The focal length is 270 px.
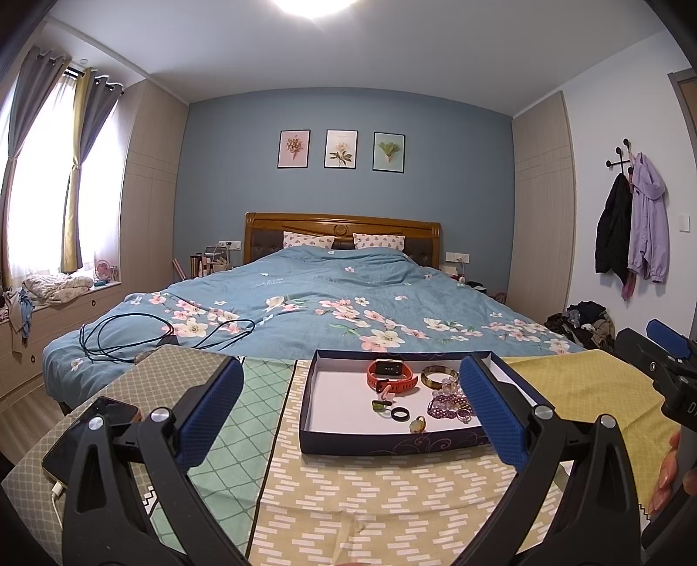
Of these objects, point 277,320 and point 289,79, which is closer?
point 277,320

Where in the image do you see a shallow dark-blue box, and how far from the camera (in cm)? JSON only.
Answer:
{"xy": [391, 443], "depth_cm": 21.8}

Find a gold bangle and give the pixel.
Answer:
(440, 375)

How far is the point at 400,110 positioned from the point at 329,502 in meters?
2.837

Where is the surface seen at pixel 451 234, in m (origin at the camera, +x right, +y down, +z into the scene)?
(0.968, -0.455, 2.435)

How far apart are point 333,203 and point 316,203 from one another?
0.503ft

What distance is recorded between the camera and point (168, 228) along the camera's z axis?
233.5 centimetres

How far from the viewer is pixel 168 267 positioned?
241.2 cm

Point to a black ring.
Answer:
[399, 414]

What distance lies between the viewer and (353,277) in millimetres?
1620

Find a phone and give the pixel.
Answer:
[67,455]

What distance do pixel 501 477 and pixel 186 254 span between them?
9.941ft

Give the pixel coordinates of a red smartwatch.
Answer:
(389, 373)

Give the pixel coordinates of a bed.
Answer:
(327,297)

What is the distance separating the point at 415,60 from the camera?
1624 mm

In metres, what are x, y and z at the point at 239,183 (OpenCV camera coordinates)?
(-1.095, -0.958, 2.362)

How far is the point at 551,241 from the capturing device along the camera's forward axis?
1.799 meters

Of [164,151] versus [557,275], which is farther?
[164,151]

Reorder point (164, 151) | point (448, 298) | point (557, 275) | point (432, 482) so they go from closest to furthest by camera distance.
1. point (432, 482)
2. point (448, 298)
3. point (557, 275)
4. point (164, 151)

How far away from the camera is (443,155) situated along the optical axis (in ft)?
7.571

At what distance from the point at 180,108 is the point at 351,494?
3.361 m

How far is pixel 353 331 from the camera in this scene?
0.682m

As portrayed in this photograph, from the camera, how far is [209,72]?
166.8 centimetres
